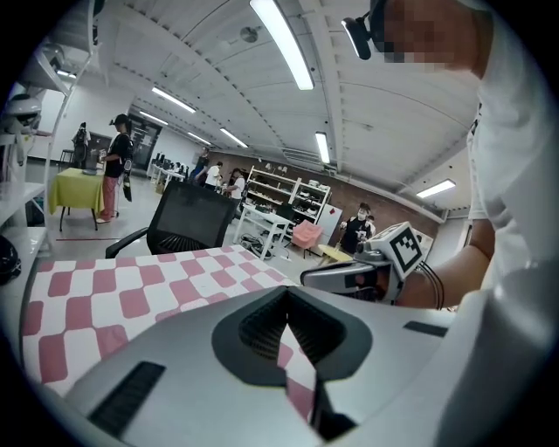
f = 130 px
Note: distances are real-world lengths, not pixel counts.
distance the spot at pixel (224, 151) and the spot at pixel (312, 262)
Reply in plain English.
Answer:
Straight-line distance, the spot at pixel (224, 151) to the spot at pixel (312, 262): 5.55 metres.
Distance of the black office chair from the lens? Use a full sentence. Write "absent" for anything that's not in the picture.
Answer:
The range from the camera to the black office chair is 0.73 metres.
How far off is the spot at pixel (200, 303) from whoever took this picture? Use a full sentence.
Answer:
The distance from the camera to the spot at pixel (200, 303) is 0.28 metres.
